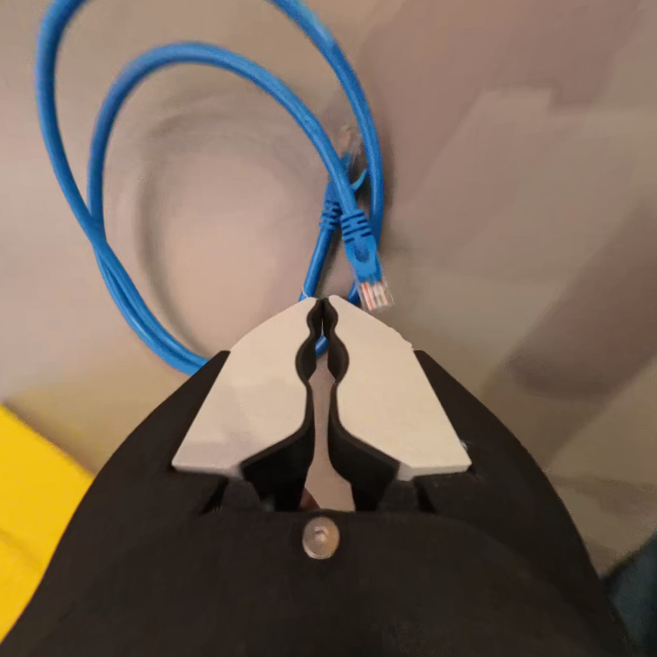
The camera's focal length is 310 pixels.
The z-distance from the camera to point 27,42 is 6.1 in.
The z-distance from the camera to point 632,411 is 5.1 in.
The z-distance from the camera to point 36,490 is 7.0 in.
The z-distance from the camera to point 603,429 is 5.2 in.
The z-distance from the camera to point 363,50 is 4.8 in.
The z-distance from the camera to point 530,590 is 1.8 in.
